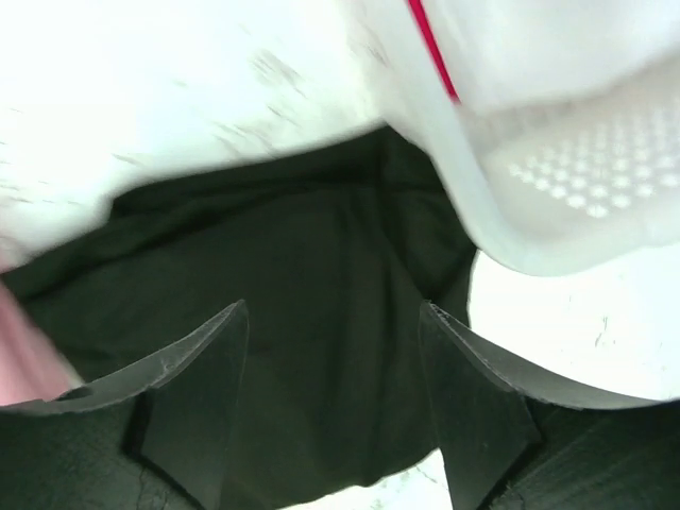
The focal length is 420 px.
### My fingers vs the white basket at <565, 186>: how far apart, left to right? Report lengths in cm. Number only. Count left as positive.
-10.7

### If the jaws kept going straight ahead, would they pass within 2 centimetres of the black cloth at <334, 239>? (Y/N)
N.

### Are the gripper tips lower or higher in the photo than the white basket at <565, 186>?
Lower.

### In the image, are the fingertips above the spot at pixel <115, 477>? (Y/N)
Y.

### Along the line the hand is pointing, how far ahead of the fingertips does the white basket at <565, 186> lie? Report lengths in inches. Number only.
2.6

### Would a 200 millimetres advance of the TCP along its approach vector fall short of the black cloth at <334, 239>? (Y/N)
N.

